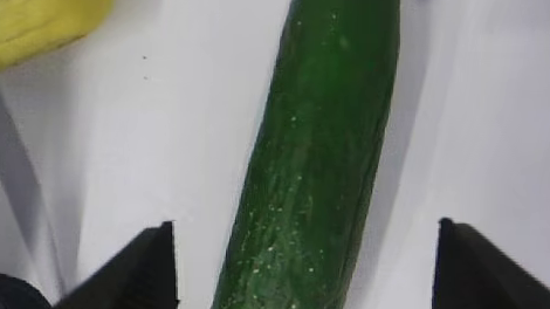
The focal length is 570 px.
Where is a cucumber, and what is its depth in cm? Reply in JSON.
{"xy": [296, 235], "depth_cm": 18.9}
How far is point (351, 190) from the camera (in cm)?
19.2
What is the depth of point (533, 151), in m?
0.212
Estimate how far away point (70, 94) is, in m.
0.231
